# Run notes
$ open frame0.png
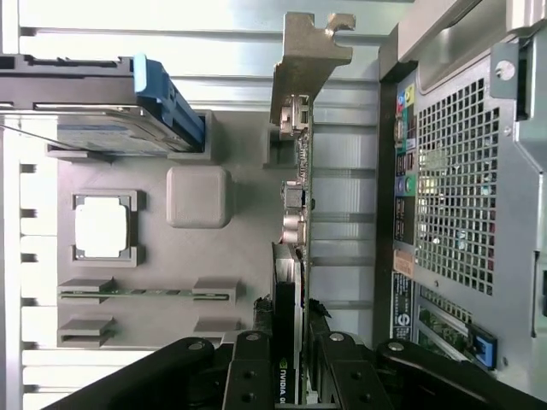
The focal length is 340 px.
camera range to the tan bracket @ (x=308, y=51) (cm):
10.7
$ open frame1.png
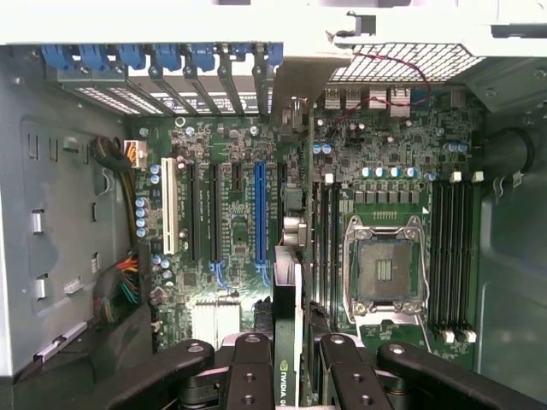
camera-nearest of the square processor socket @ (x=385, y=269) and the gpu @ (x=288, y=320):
gpu
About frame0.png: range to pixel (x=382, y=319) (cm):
29.1
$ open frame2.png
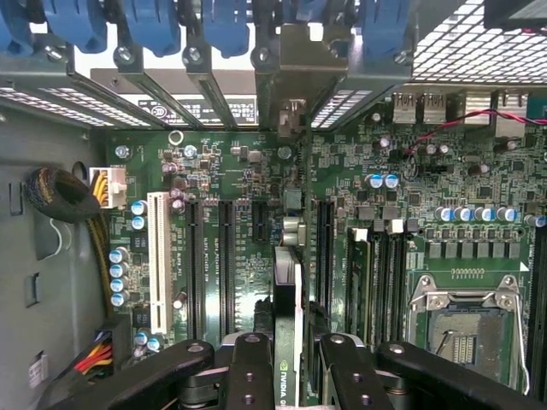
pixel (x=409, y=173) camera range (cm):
21.2
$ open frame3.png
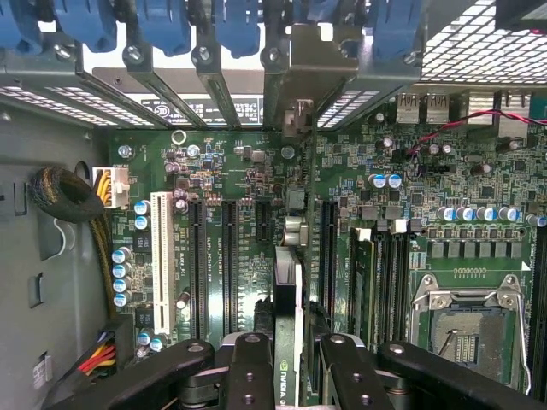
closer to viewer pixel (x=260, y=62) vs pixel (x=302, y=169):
pixel (x=260, y=62)
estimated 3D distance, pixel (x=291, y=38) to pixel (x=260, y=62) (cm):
1.1
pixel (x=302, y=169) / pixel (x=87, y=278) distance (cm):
14.3
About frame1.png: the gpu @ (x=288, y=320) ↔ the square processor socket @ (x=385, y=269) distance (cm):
21.5
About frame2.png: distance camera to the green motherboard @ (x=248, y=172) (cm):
21.0
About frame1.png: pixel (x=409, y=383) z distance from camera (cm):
9.3
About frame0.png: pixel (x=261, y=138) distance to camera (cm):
29.4
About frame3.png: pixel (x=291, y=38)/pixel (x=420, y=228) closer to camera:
pixel (x=291, y=38)
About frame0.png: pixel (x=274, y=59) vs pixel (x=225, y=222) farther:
pixel (x=274, y=59)
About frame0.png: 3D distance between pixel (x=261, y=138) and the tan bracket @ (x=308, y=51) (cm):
18.9
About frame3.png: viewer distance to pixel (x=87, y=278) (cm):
19.4
